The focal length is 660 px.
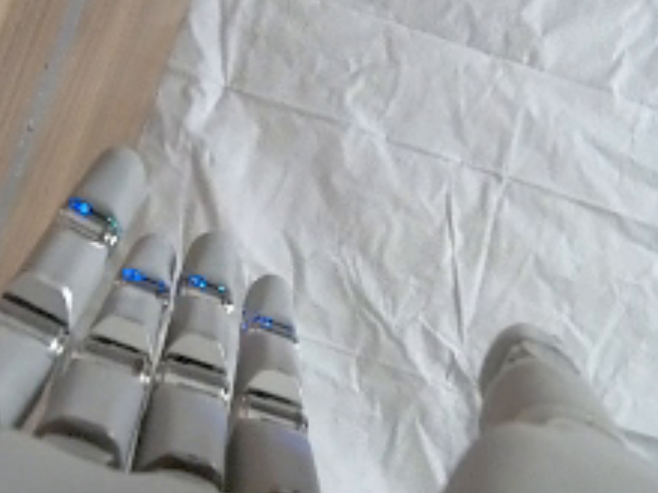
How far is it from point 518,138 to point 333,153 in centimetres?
19.3

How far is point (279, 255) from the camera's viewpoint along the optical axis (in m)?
0.648

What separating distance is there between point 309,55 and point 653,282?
413 millimetres

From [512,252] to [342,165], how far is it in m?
0.191

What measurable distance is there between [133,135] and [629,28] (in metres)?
0.526

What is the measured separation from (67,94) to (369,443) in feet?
1.314

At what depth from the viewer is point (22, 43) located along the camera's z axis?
1.089ft

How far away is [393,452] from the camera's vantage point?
63.7 centimetres

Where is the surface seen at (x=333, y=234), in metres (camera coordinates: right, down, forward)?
(0.002, -0.008, 0.661)

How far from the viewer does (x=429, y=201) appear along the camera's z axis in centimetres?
68.2

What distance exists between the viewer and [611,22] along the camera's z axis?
74.5 cm

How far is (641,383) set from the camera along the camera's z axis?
0.689 m

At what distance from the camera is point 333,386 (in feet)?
2.091

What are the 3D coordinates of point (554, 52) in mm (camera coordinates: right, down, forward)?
(231, -182, 730)

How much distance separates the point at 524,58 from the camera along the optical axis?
72.3cm

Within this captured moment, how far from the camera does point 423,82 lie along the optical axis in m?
0.701

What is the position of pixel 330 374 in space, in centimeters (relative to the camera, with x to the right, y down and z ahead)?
(0.0, 11.8, 63.9)

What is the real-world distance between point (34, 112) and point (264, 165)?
0.307 m
